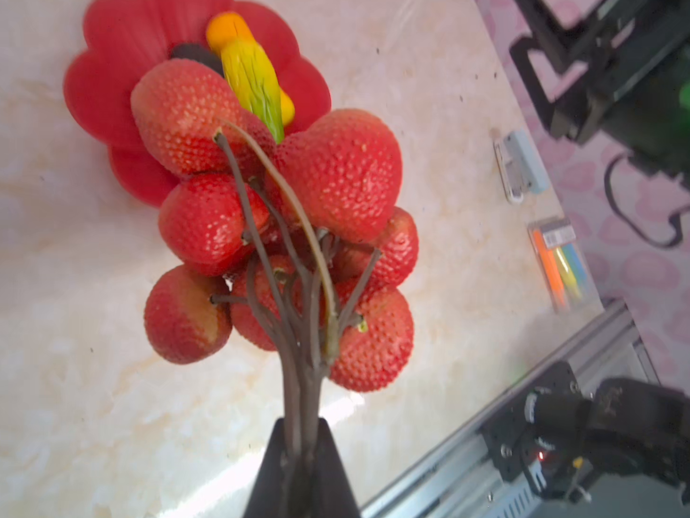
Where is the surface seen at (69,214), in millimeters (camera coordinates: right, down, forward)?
(-253, -38, 256)

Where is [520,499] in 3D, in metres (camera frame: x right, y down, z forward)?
(0.218, 0.286, 0.445)

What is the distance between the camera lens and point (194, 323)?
0.332 ft

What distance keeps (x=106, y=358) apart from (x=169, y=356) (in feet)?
0.72

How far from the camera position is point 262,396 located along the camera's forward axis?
0.31 m

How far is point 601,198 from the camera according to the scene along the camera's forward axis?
0.65 meters

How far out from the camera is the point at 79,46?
0.939ft

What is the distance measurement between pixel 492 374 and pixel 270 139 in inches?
18.30

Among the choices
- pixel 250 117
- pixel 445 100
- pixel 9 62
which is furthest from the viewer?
pixel 445 100

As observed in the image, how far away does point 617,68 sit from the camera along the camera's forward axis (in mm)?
202

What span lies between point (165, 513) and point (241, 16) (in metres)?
0.47

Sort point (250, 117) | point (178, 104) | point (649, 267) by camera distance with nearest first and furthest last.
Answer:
point (178, 104) → point (250, 117) → point (649, 267)

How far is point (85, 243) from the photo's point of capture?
0.849 ft

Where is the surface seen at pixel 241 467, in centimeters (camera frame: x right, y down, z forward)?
(-9.9, 18.4, 29.1)

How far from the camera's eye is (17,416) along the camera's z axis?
0.22m

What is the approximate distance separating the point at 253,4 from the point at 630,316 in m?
0.79

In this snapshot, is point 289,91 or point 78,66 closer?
point 78,66

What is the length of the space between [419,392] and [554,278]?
0.31m

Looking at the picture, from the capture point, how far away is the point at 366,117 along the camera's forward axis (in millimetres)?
100

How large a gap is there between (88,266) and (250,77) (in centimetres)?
23.5

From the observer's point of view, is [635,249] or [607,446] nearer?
[607,446]

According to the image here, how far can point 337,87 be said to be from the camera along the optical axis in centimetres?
44.1

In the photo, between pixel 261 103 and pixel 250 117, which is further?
pixel 261 103
